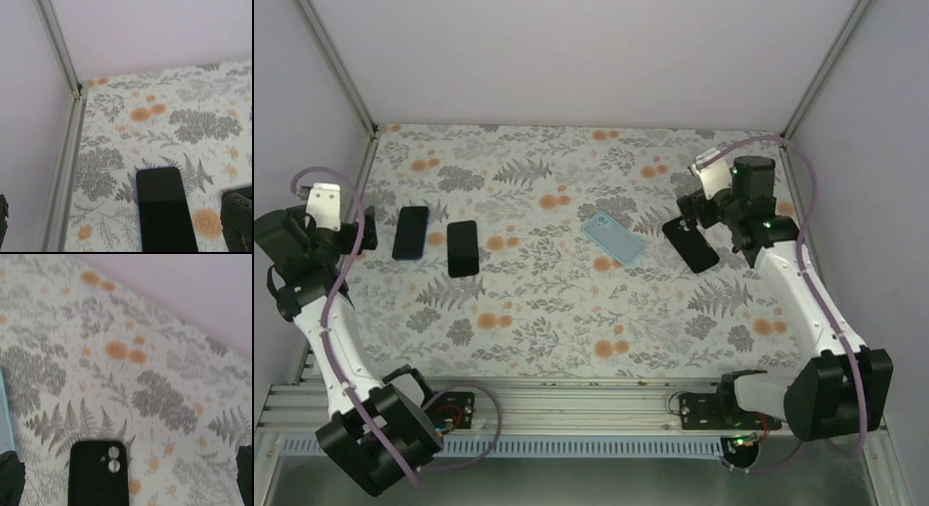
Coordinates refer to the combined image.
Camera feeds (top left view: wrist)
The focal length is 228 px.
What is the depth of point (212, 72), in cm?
52.9
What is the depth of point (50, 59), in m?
0.487
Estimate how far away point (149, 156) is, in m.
0.403
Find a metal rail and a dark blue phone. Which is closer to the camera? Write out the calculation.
Metal rail: at (66, 157), depth ≈ 45.2 cm
Dark blue phone: at (164, 209), depth ≈ 32.9 cm
Depths: 32.9 < 45.2
Answer: dark blue phone
